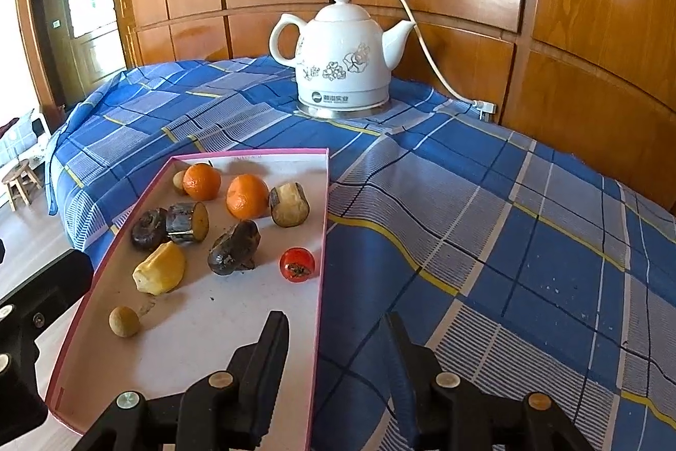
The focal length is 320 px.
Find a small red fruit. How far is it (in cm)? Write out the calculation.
Position in the image: (295, 262)
Edge pixels: (297, 247), (297, 282)
Apparent span = 282 - 247 = 35 px
Real span ~ 2.6 cm
Depth = focal length * real span / apparent span = 320 * 2.6 / 35 = 23.8 cm
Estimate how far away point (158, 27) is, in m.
0.915
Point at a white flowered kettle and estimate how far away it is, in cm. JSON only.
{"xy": [344, 60], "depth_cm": 38.9}
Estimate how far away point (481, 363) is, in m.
0.190
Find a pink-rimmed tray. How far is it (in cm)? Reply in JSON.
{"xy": [192, 329], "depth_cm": 20.7}
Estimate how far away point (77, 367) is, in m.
0.165
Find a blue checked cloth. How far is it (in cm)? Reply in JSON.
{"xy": [535, 274], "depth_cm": 24.6}
